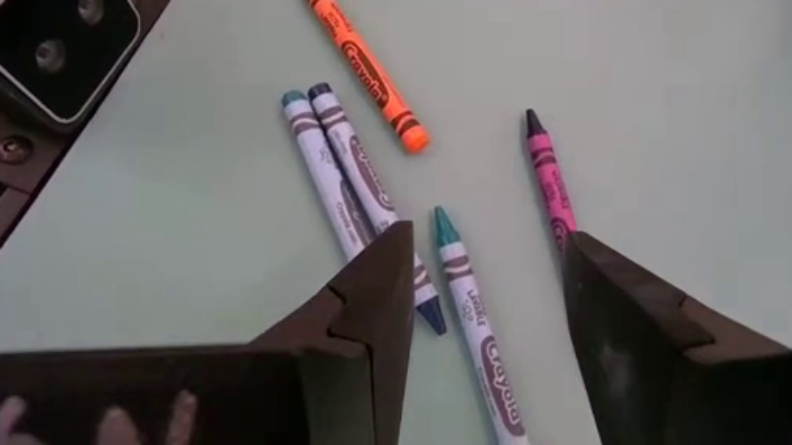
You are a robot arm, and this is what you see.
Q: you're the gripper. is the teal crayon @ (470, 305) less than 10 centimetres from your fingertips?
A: Yes.
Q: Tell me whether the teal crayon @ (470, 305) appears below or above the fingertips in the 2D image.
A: Below.
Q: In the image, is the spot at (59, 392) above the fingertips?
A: No.
